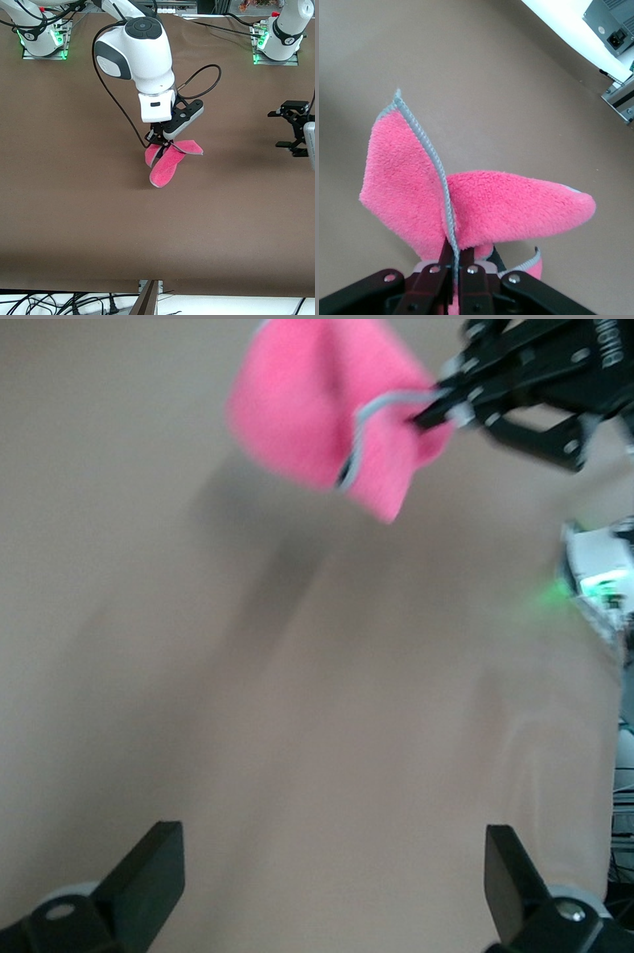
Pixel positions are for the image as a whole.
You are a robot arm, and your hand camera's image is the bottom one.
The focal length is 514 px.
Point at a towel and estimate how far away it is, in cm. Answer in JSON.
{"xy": [333, 411], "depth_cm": 37.4}
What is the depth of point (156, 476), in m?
0.508
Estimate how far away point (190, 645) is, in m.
0.487
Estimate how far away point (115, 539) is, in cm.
46.7
